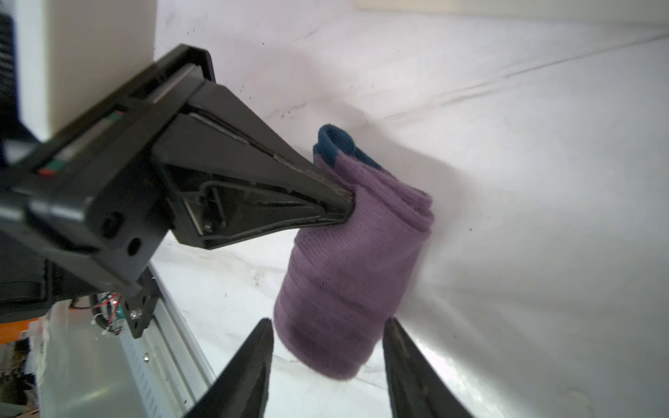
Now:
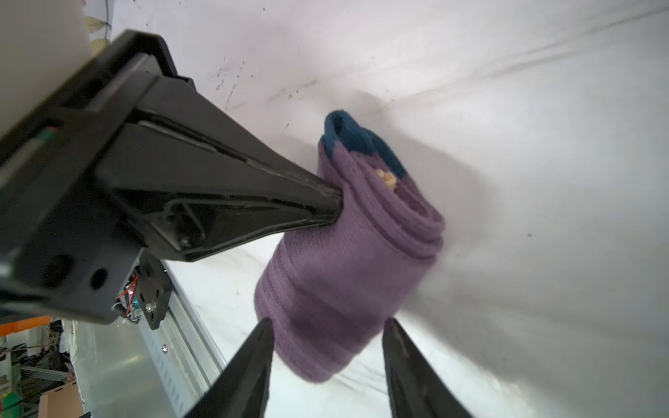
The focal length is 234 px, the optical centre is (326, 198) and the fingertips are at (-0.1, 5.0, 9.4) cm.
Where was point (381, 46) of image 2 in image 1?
[359, 78]
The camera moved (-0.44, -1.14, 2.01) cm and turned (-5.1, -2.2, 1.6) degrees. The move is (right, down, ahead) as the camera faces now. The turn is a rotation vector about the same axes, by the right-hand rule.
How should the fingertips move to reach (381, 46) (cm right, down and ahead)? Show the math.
Match in image 1: (359, 78)
Lens distortion: small
Corrected for the turn = (359, 78) rotated by (5.1, 2.2, -1.6) degrees = (366, 48)
Parallax in x = 366 - 381 = -15 px
Pixels from centre = 366 - 326 = 40 px
Depth = (focal length · move right - pixels from centre · move ahead) / parallax = (234 · (-0.44) - 40 · 2.01) / (-15) = (-102.96 - 80.4) / (-15) = -183.36 / (-15) = 12.2 cm
Right of the camera ≈ 2.9 cm
Down from the camera ≈ -7.4 cm
From the fingertips = (right, down, depth) - fingertips = (2.9, -7.4, 12.2) - (-0.1, 5.0, 9.4) = (3.0, -12.4, 2.8) cm
Between the fingers? no
